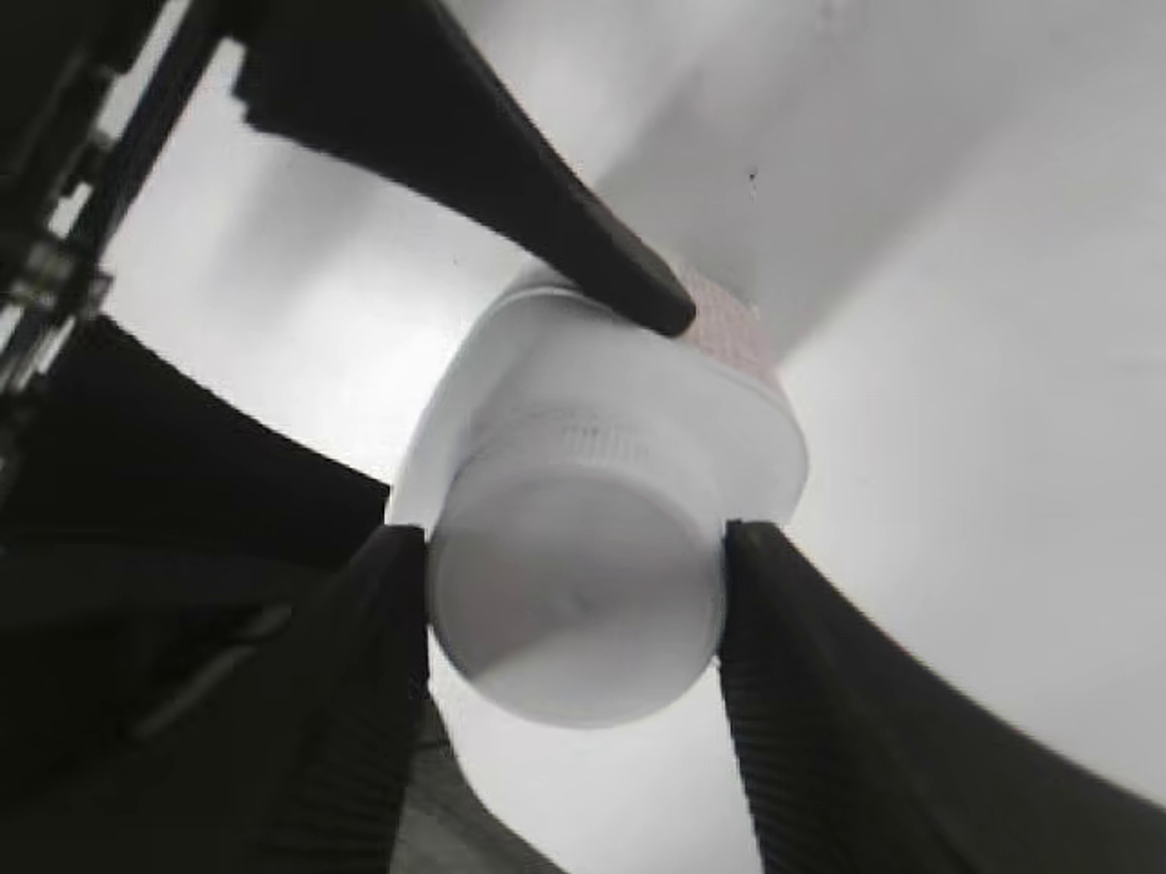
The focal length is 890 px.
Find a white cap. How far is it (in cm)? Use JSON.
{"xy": [569, 638], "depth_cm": 11.4}
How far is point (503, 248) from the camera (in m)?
0.22
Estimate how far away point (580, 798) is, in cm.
28.0
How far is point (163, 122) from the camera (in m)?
0.10
